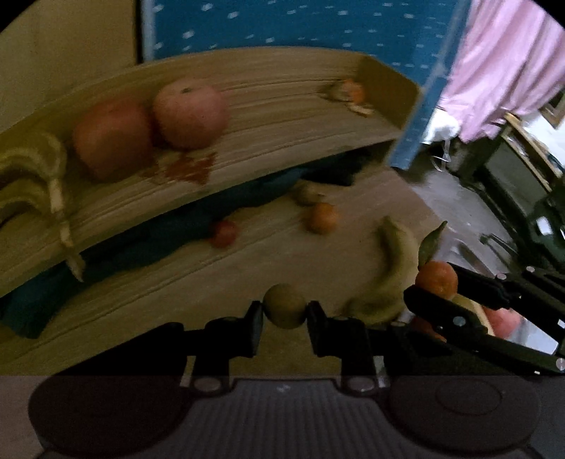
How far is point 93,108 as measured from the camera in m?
0.14

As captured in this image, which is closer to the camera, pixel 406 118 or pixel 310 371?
pixel 310 371

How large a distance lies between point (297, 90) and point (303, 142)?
101 mm

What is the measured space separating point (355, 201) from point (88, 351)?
0.33 metres

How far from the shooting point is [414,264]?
0.782ft

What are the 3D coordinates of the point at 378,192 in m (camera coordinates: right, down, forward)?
(0.125, -0.069, 0.327)

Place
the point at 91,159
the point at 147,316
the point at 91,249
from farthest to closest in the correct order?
the point at 147,316
the point at 91,249
the point at 91,159

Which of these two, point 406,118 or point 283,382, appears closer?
point 283,382

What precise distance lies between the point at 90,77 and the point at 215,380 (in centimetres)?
25.3

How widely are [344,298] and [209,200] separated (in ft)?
0.50

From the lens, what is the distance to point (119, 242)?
186 millimetres

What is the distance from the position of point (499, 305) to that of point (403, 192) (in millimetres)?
251

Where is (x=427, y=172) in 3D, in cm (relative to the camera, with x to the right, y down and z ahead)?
(104.8, -53.2, 165.7)

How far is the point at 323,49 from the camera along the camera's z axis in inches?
10.05

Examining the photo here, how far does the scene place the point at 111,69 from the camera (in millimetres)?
155

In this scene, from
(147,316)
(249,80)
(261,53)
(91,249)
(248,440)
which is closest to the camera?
(248,440)

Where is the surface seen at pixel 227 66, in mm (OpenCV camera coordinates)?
(-56, -179, 215)

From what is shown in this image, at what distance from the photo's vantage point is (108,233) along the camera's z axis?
0.541ft

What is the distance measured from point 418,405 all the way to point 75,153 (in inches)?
9.96

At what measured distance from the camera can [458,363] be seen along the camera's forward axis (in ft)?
0.20

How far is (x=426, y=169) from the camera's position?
167.1 cm

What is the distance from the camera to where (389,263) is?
27.1 cm
